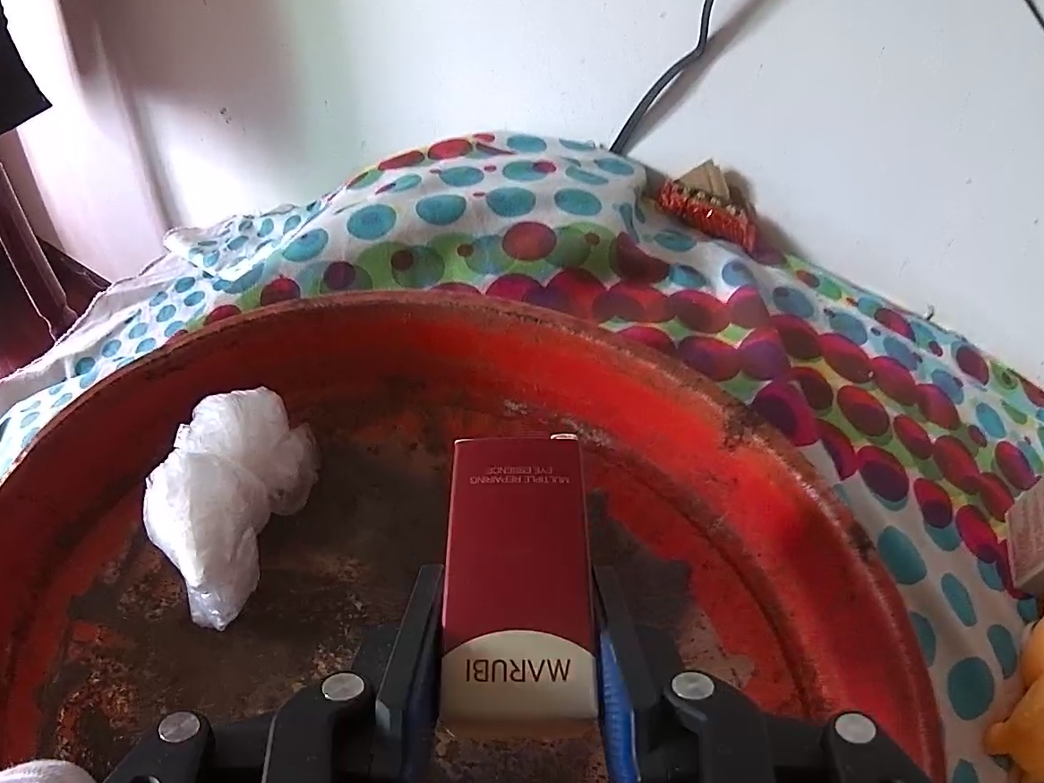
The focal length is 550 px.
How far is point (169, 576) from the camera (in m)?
0.17
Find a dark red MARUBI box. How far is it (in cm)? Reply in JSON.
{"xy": [519, 552], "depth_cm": 10.7}
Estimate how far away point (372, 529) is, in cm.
18.2
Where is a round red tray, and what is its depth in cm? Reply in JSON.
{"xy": [707, 391], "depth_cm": 17.3}
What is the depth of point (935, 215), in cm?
23.2
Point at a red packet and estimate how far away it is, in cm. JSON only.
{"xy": [707, 202], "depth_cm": 29.3}
